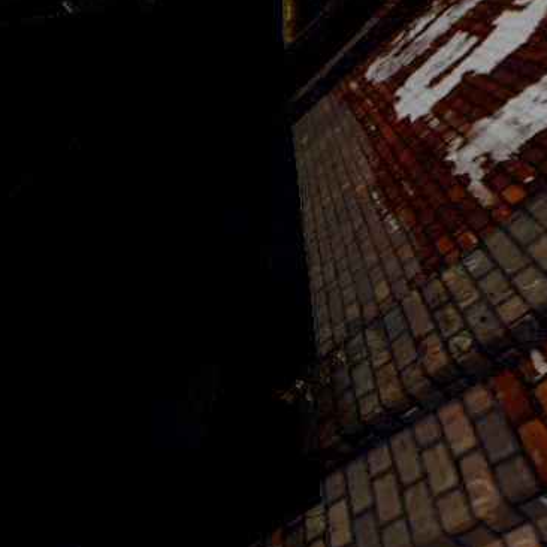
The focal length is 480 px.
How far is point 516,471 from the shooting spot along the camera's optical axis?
3.78 ft

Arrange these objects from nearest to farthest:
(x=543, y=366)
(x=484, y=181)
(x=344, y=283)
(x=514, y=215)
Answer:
(x=543, y=366)
(x=514, y=215)
(x=484, y=181)
(x=344, y=283)

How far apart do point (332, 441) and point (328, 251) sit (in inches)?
60.9

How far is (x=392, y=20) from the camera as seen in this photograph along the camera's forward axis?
17.5 ft

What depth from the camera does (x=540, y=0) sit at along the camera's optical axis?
3.12 m

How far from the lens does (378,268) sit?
243cm

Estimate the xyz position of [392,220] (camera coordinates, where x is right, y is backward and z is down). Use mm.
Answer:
(685, -2651, -303)

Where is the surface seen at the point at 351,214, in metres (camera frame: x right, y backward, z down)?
(0.53, -3.09, -0.39)

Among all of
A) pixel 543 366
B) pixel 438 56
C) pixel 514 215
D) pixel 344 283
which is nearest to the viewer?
pixel 543 366

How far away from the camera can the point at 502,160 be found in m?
2.24

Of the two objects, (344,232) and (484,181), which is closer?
(484,181)

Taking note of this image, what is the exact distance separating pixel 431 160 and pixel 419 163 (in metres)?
0.10

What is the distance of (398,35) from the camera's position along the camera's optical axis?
5.22 meters

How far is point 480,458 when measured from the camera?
125 cm

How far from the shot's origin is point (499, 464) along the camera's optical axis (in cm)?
120

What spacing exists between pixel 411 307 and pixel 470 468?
2.08 feet

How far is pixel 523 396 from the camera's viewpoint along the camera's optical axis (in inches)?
49.8

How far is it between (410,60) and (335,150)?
113 cm

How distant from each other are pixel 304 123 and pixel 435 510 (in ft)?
16.5

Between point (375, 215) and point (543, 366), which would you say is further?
point (375, 215)

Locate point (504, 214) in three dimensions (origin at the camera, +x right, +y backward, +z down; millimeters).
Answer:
(1005, -1976, -257)

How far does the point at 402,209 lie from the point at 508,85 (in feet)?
3.19

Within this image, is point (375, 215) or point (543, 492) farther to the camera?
point (375, 215)
